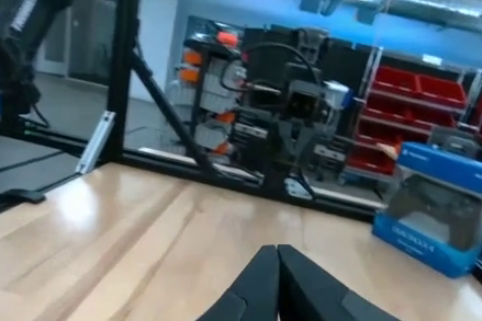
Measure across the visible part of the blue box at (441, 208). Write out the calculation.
True size ≈ 17.9 cm
Endpoints: (421, 261), (461, 157)
Size in pixels = √((461 − 421)² + (261 − 157)²) = 111 px
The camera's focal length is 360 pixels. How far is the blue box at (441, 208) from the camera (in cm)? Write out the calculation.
Distance = focal length × true size ÷ size in pixels = 360 × 17.9 ÷ 111 = 58.1 cm
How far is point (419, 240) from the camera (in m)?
0.594
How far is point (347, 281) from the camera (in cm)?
48.4
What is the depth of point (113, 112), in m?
0.705
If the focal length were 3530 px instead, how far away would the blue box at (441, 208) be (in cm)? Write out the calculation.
Distance = focal length × true size ÷ size in pixels = 3530 × 17.9 ÷ 111 = 569.3 cm
